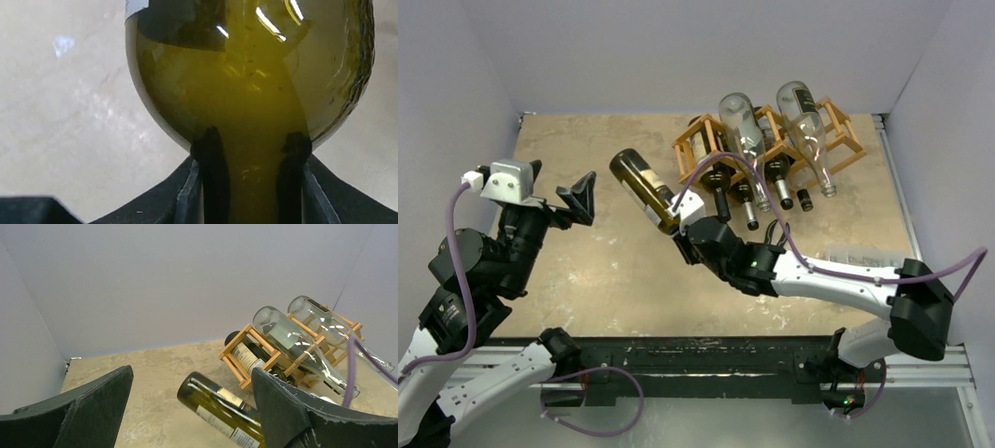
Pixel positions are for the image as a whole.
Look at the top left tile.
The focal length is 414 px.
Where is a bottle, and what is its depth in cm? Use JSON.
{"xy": [248, 9], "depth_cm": 10.2}
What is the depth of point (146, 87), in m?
0.112
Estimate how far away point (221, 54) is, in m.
0.103
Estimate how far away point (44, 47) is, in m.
0.331
